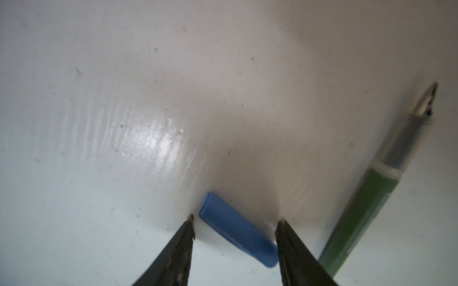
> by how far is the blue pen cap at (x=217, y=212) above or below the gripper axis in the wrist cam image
1.6 centimetres up
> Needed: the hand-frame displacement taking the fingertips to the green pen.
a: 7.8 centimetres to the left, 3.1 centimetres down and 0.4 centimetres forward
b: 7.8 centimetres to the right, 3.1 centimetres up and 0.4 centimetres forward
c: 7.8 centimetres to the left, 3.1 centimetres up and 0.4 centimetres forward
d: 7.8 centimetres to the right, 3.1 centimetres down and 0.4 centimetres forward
b: 7.8 centimetres to the right, 3.1 centimetres up and 0.4 centimetres forward
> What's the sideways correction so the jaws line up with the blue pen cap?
0.8 centimetres to the left
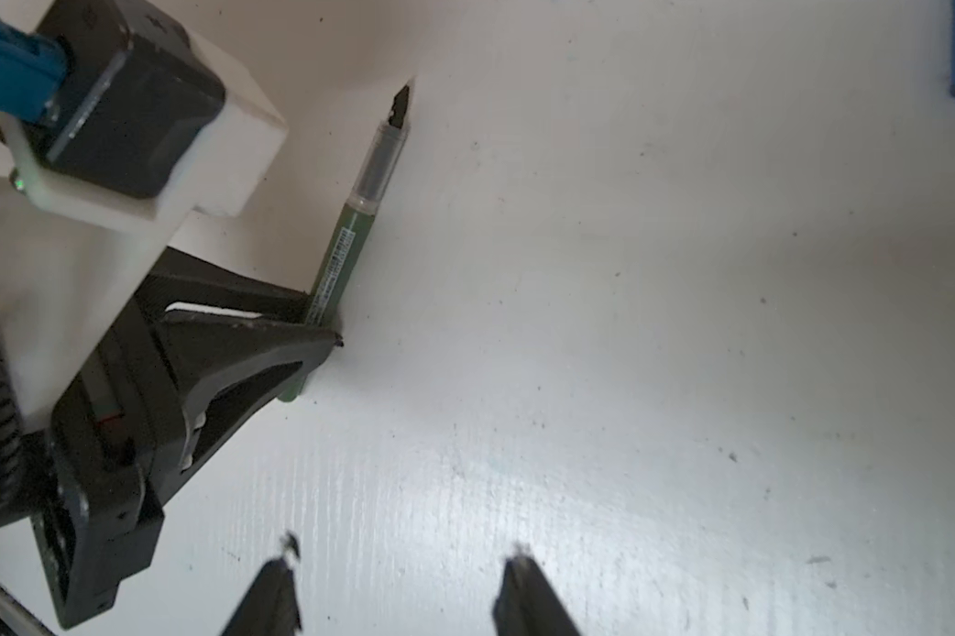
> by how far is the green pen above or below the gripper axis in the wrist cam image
1.9 centimetres up
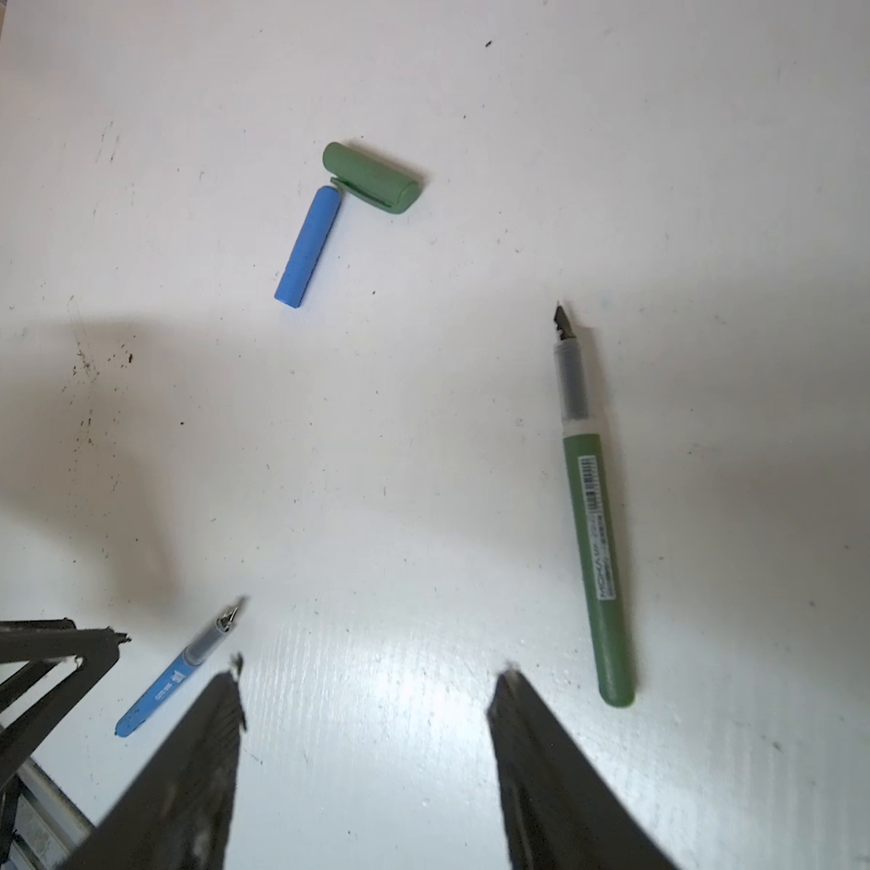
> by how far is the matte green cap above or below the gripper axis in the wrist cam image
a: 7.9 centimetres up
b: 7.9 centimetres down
a: 7.9 centimetres up
